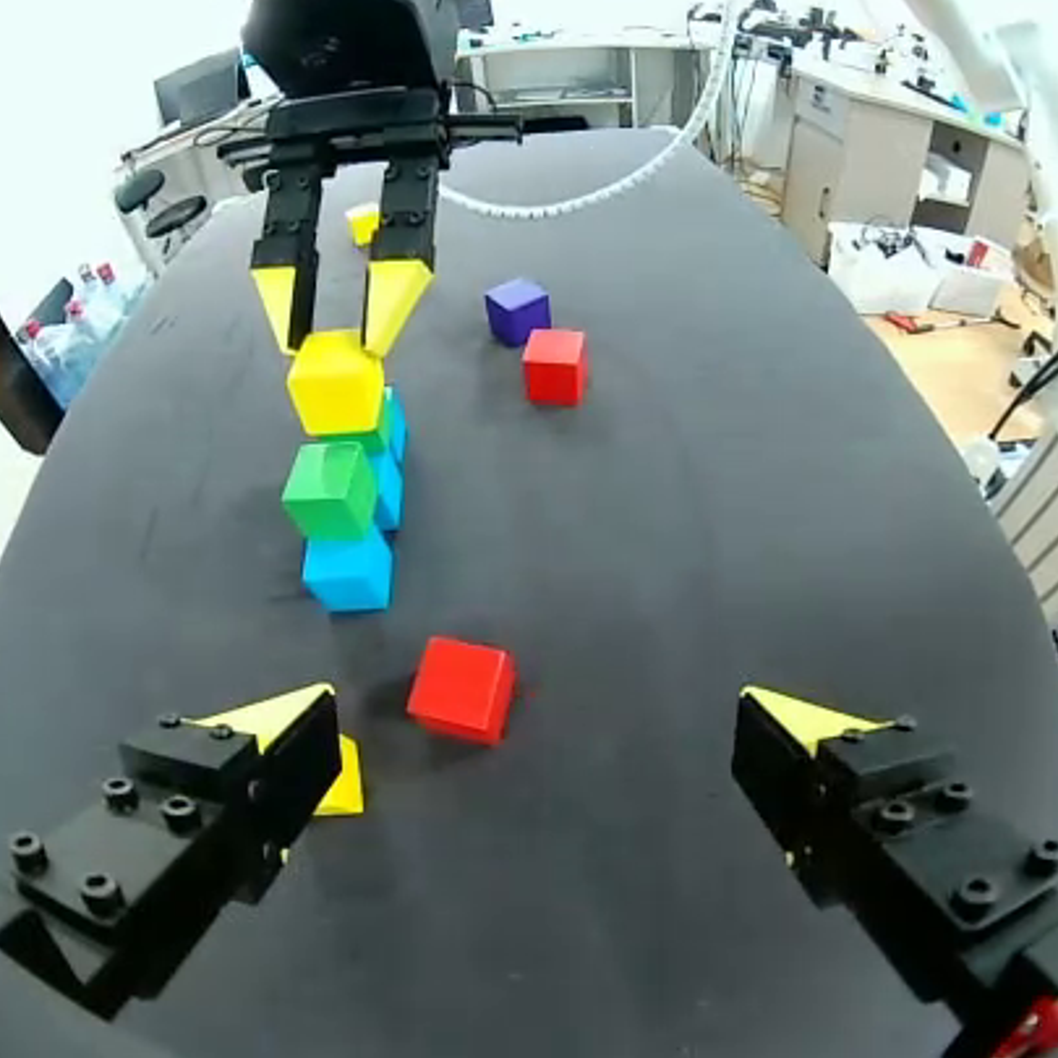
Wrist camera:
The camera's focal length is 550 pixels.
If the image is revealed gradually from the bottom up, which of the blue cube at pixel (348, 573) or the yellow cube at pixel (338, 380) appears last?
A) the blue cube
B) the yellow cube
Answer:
B) the yellow cube
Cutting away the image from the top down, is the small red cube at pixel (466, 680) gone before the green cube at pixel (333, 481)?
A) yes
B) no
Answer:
B) no
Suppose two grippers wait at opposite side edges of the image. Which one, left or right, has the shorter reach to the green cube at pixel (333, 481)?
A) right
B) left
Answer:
B) left
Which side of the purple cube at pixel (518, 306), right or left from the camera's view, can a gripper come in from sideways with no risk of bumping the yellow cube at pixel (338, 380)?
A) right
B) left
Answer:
A) right
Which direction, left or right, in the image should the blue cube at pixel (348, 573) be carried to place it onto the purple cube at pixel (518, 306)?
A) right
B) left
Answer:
A) right
